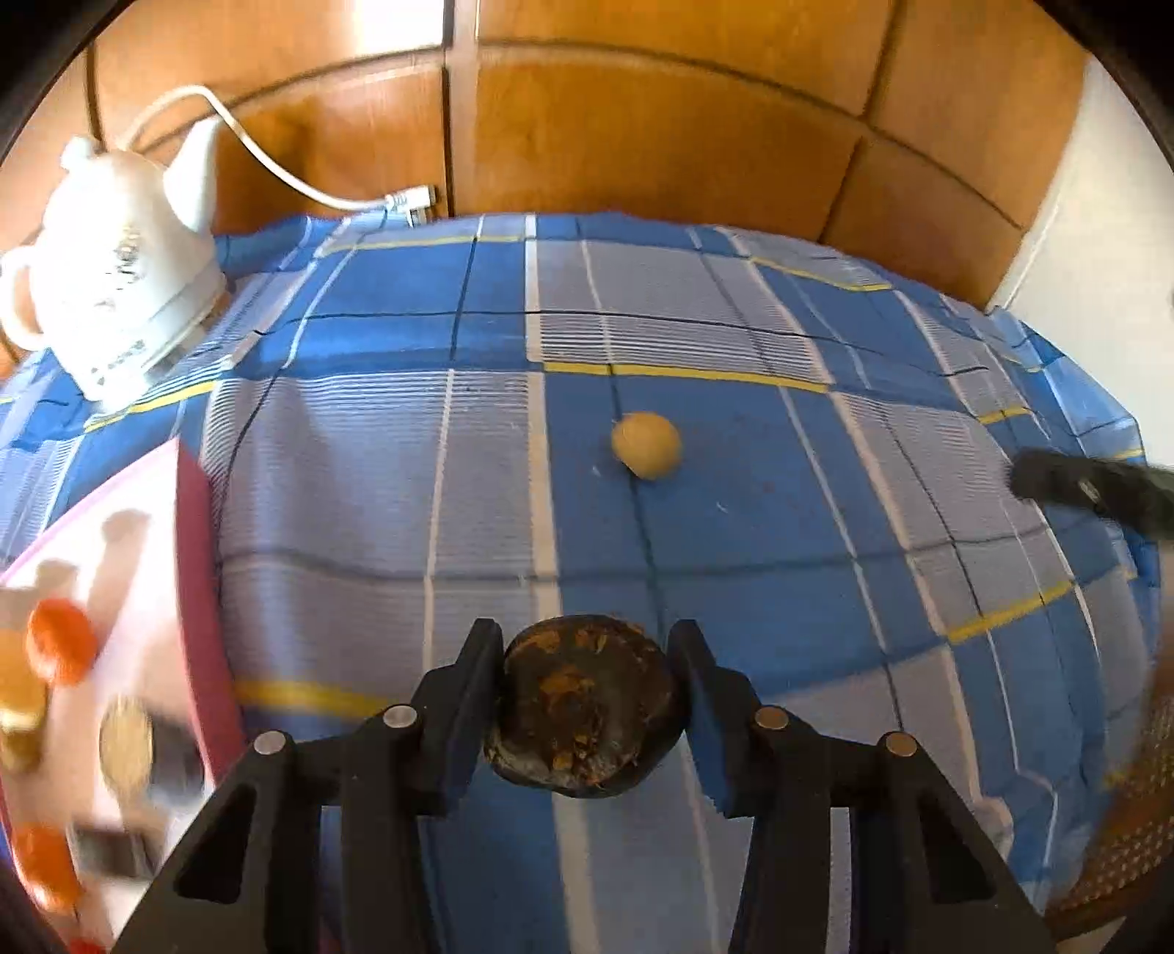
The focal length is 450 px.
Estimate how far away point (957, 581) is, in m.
0.167
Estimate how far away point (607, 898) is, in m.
0.094
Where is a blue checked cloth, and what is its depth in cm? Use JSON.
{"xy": [397, 409], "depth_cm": 18.4}
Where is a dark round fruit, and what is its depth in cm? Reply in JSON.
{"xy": [588, 704], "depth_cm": 9.5}
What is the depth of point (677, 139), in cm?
28.8
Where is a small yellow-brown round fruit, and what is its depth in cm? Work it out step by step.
Position in the image: (646, 442)
Endpoints: (622, 418), (674, 470)
Size in the image = sqrt((674 - 622)^2 + (470 - 418)^2) = 74 px
Actual size: about 2.8 cm
Distance from the camera = focal length * actual size / size in the image = 450 * 2.8 / 74 = 17.0 cm
